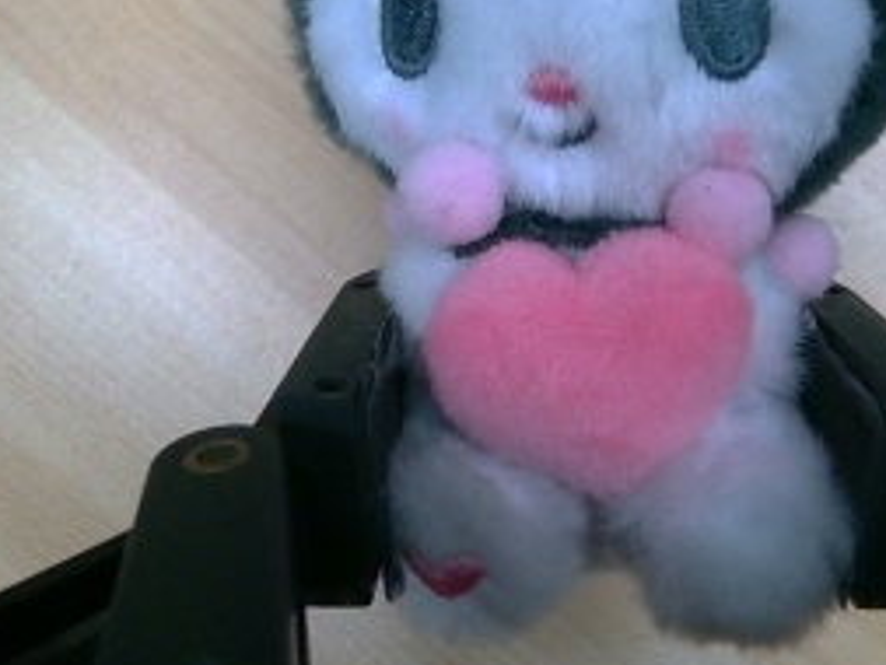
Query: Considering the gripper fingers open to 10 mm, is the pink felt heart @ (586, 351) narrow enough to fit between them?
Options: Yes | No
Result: No
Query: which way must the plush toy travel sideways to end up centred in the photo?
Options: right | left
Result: left
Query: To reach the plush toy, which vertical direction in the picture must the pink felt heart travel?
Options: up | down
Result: up
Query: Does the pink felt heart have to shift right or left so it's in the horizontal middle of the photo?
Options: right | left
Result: left
